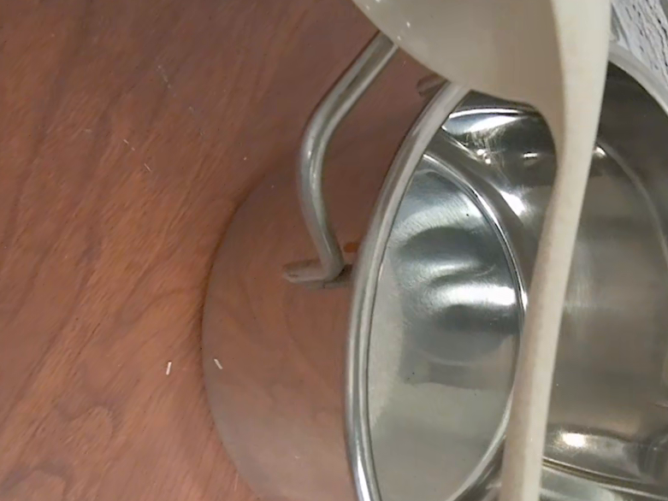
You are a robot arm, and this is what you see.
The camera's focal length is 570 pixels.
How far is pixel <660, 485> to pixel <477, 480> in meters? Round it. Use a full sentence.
In the real scene, pixel <660, 485> and pixel <477, 480> are separated by 0.14 meters, point to point.
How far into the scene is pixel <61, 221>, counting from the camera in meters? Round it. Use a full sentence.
The distance from the camera to pixel <61, 221> comes out to 0.31 meters.
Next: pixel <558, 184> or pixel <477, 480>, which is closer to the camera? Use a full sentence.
In the depth comparison of pixel <558, 184> and pixel <477, 480>, the closer one is pixel <558, 184>.
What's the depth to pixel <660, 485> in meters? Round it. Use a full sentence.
The depth at pixel <660, 485> is 0.29 meters.
